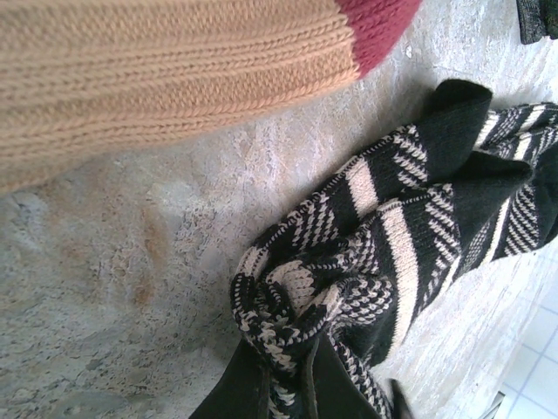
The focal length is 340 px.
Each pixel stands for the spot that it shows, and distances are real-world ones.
1. Measure how far pixel column 343, row 336 and pixel column 449, row 136 are from each other.
3 inches
2. Does pixel column 221, row 403 fall at a range of less than 3.2 inches from the camera?
yes
3. Estimate depth: pixel column 383, row 327.
5 inches
4. From where this photo was taken, how far away is pixel column 343, row 336?
4 inches
5. what is distance of pixel column 222, row 223 to the camera
3 inches
6. From the camera's viewpoint, is pixel column 327, row 70 closer in than pixel column 293, row 109?
yes
